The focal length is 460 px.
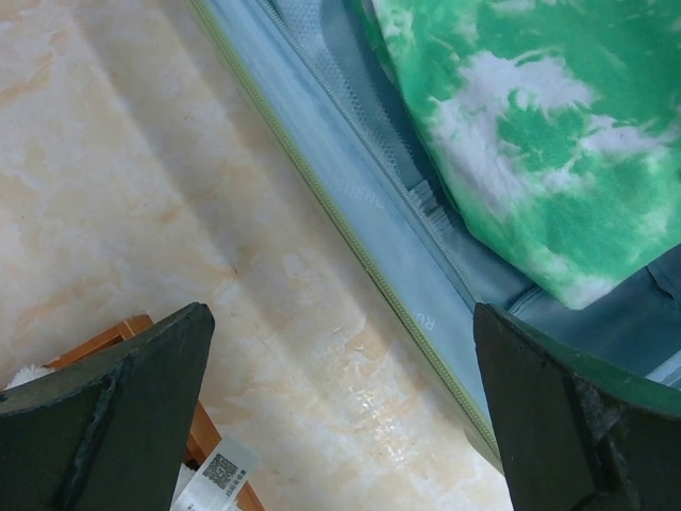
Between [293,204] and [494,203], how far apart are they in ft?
0.453

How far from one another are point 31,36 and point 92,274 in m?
0.169

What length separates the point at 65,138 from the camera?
0.314 metres

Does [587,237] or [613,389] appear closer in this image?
[613,389]

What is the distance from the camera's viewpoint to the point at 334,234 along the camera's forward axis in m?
0.335

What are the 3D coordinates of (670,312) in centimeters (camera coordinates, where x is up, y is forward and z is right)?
(-4.4, 34.9, 25.3)

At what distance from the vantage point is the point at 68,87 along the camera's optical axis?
1.034ft

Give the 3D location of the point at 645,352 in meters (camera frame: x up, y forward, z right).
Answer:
(-0.068, 0.319, 0.213)

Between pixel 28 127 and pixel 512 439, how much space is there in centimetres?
34.9

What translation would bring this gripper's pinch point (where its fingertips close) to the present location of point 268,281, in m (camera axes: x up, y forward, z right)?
(0.001, 0.178, -0.051)

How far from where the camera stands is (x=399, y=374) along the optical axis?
33.7 centimetres

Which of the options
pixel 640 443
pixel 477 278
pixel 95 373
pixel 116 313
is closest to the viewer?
pixel 640 443

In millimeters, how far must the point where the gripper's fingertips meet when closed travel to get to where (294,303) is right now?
184

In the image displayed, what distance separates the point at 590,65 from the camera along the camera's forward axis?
26.3 cm

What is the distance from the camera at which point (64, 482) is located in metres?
0.071

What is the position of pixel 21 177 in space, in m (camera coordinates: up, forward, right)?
(0.053, 0.309, -0.216)

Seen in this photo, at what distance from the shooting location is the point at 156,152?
32.1 cm

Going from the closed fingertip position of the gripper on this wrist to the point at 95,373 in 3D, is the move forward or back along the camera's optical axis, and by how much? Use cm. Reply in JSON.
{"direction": "back", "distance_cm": 6.1}

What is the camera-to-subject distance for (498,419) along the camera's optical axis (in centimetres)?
12.5

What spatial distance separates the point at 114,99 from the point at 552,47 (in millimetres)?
289

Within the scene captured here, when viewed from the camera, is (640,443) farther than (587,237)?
No

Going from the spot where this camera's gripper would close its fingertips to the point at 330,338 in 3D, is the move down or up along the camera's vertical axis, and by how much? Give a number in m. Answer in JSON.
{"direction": "down", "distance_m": 0.040}

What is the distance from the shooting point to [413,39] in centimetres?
28.5

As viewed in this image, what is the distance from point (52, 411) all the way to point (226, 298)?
0.258m

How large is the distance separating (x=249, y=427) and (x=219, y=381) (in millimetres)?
38

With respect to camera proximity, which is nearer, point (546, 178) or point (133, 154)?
point (546, 178)

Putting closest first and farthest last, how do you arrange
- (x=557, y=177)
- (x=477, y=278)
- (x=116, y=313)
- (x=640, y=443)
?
(x=640, y=443)
(x=557, y=177)
(x=116, y=313)
(x=477, y=278)
